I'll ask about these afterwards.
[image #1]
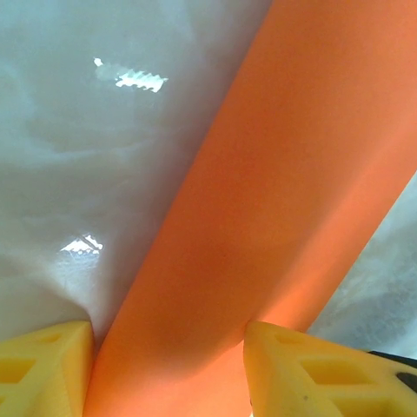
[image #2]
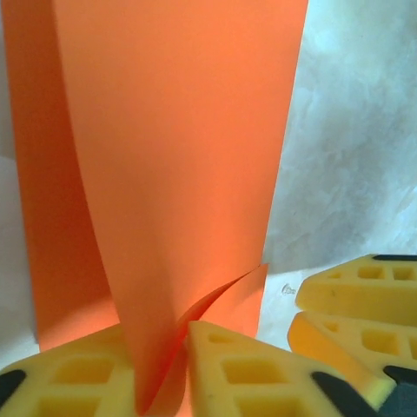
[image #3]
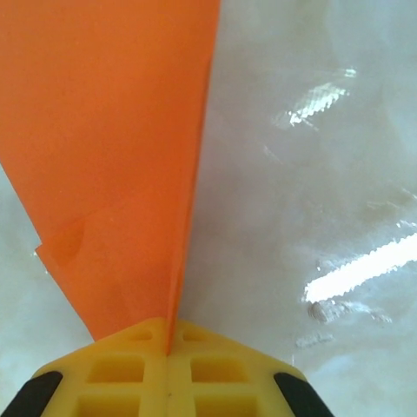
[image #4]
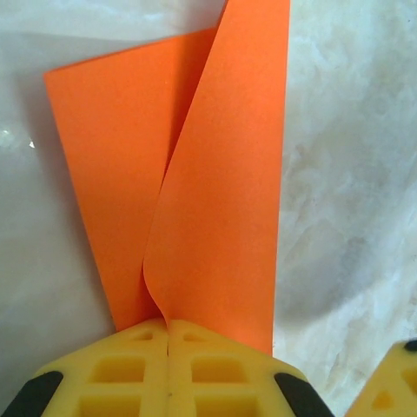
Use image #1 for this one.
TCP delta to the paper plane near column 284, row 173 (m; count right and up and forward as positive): (0.026, 0.045, 0.005)
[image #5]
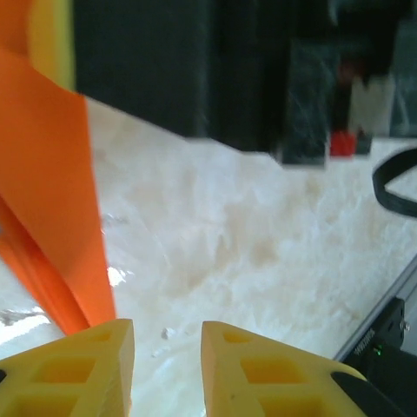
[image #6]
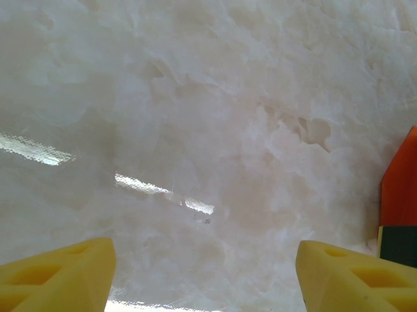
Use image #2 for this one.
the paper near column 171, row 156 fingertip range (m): 0.051
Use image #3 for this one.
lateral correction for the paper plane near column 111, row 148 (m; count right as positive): -0.017
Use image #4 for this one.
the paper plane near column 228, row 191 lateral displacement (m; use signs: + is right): 0.016
